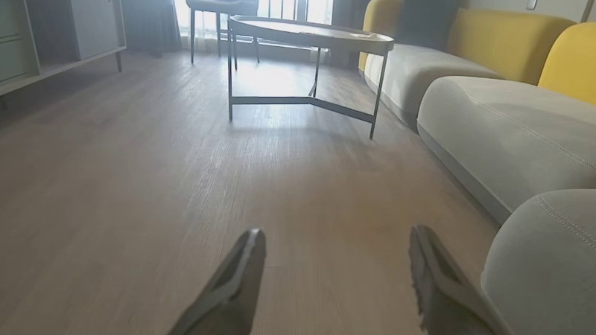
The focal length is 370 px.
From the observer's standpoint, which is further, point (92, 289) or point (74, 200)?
point (74, 200)

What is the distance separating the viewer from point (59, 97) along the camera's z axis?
2104mm

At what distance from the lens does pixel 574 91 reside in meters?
1.58

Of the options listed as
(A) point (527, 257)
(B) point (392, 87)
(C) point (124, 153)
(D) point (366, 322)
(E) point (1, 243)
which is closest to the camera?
(A) point (527, 257)

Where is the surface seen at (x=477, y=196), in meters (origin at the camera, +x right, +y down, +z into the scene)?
(0.635, 0.102, 1.216)

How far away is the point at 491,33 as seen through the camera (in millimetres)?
2310

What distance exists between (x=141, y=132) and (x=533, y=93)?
5.371ft

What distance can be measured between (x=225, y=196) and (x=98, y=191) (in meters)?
0.38

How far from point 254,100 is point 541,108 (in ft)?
4.33

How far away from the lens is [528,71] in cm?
190.4

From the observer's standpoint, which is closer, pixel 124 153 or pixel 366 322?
pixel 366 322

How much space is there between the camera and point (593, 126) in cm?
92.9

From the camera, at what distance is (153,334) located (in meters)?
0.72

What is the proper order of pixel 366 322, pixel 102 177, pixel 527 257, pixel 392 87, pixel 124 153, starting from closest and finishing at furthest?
pixel 527 257 < pixel 366 322 < pixel 102 177 < pixel 124 153 < pixel 392 87

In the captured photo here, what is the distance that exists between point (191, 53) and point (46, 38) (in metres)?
1.14

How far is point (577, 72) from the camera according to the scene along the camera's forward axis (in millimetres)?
1588

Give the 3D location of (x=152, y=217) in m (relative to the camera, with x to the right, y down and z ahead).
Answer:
(-0.414, 0.144, 1.097)

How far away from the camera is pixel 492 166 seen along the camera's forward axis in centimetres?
112.4

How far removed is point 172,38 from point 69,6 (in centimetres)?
142.4

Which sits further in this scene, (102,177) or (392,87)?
(392,87)

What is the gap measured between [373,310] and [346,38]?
4.199ft

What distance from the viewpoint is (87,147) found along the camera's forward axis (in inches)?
59.72

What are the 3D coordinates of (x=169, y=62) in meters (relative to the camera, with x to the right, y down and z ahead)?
(-1.021, -0.845, 3.137)
